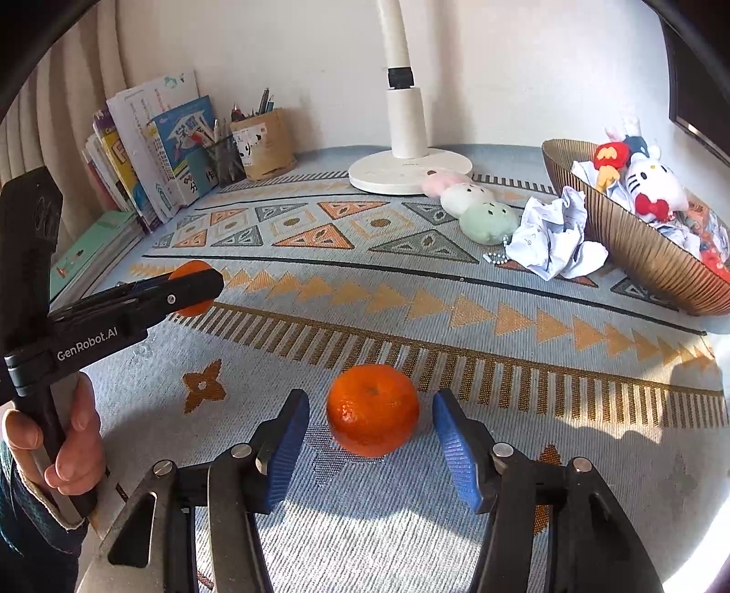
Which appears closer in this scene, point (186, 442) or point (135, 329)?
point (135, 329)

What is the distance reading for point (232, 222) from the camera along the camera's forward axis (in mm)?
322

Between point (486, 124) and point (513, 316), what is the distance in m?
0.335

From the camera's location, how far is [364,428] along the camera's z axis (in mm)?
99

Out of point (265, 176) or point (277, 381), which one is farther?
point (265, 176)

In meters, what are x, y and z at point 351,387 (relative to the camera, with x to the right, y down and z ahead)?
(-0.006, 0.025, 0.106)

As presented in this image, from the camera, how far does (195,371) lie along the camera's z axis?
167 millimetres

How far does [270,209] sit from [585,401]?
0.366m

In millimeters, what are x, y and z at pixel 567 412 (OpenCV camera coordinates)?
(101, 45, 112)

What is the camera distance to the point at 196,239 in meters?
0.315

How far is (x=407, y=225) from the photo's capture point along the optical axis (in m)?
0.240

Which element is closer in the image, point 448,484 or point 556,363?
point 448,484

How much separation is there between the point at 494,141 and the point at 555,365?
0.363 m

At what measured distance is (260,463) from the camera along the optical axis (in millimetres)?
69

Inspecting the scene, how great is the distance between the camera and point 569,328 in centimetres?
14.4

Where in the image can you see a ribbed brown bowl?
[639,247]

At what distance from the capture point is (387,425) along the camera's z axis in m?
0.100

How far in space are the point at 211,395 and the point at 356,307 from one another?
4.34 inches
